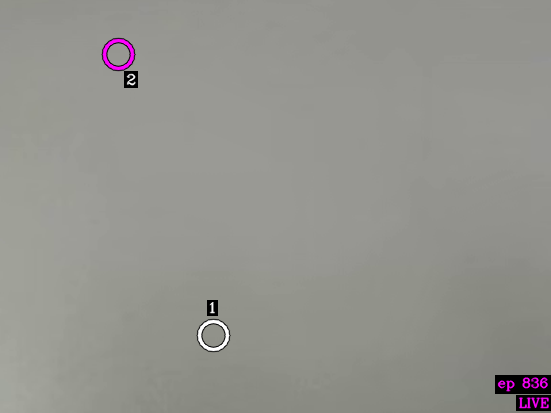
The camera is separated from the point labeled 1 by 25.7 cm.
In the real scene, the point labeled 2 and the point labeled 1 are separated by 13.9 cm, point to point.
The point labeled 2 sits 34.5 cm from the camera.
